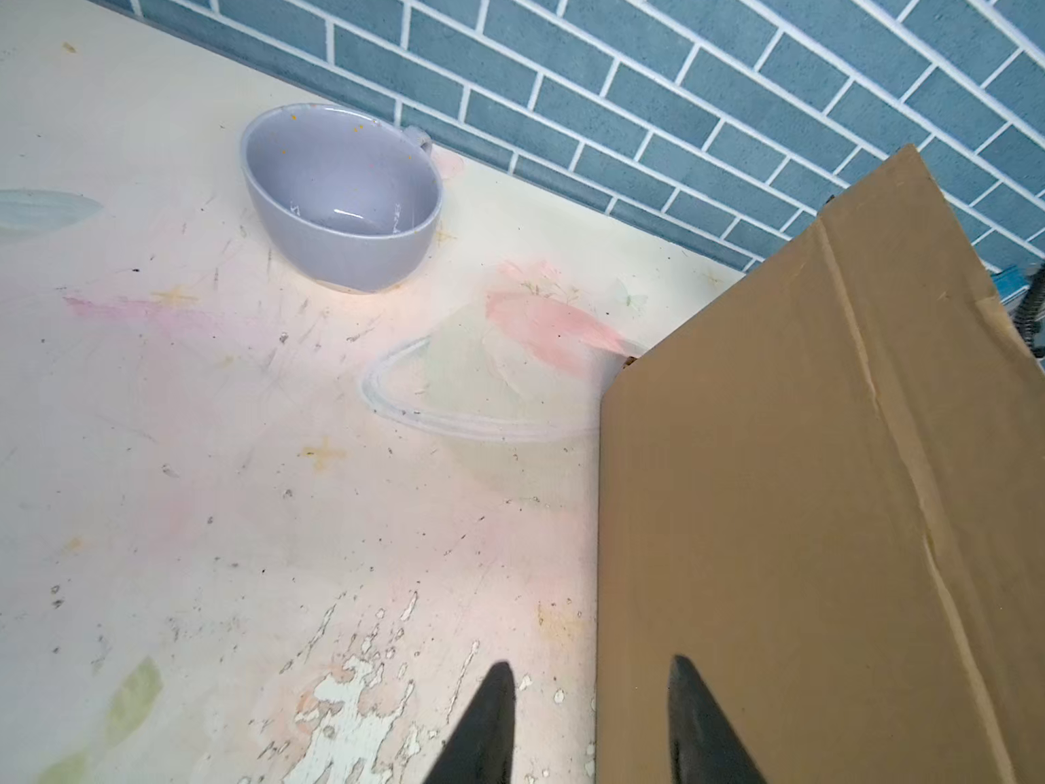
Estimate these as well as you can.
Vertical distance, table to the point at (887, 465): 8.8 inches
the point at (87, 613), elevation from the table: 0.0 inches
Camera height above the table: 12.2 inches
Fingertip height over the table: 8.4 inches
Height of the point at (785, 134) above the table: 5.8 inches
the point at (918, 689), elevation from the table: 8.2 inches
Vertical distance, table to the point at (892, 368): 9.3 inches
